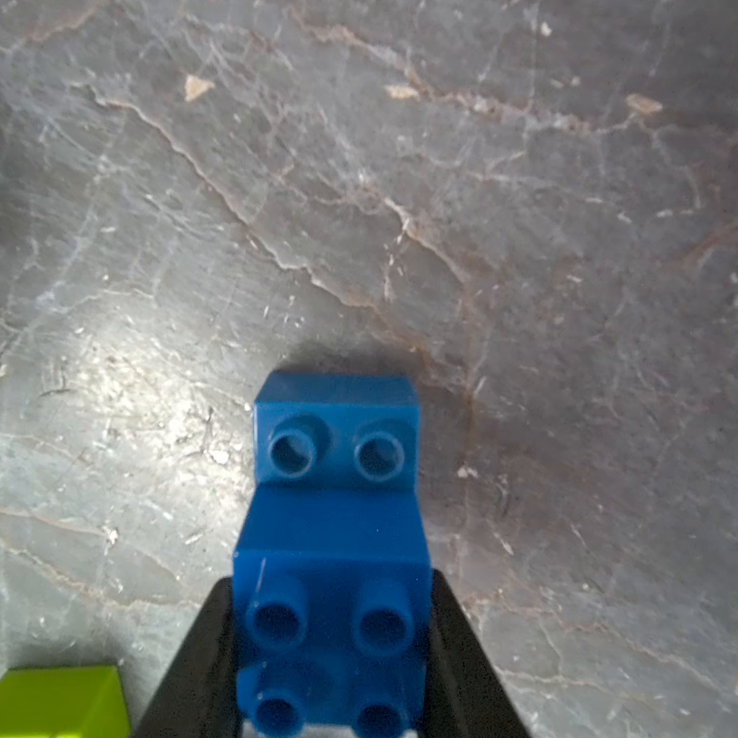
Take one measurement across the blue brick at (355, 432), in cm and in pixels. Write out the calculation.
Physical span: about 3.0 cm
Endpoints: (255, 429), (417, 434)
Apparent span = sqrt((417 - 255)^2 + (434 - 429)^2) = 162 px
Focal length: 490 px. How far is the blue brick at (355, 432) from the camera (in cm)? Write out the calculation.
Distance = focal length * physical span / apparent span = 490 * 3.0 / 162 = 9.1 cm
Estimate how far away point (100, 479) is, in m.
0.119
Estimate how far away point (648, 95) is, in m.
0.096
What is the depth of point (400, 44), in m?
0.097
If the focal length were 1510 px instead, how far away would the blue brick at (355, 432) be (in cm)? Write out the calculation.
Distance = focal length * physical span / apparent span = 1510 * 3.0 / 162 = 28.0 cm
